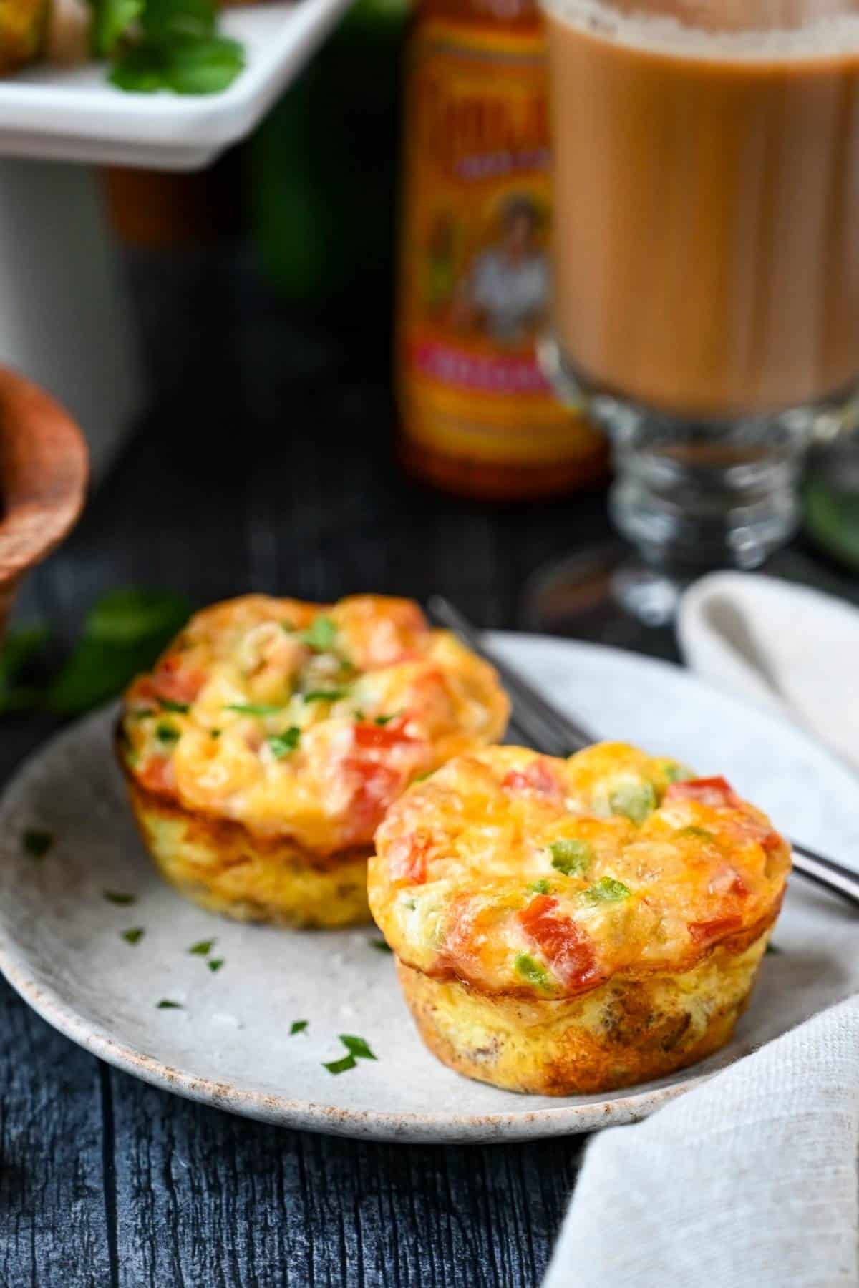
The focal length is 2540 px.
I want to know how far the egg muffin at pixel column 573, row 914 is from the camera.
40.8 centimetres

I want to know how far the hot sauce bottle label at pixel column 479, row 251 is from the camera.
59.1 centimetres

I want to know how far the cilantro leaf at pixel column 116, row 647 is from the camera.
52.9 centimetres

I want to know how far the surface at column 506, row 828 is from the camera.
42.4 centimetres

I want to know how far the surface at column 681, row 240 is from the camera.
52.2 centimetres

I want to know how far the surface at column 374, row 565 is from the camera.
60.2 centimetres

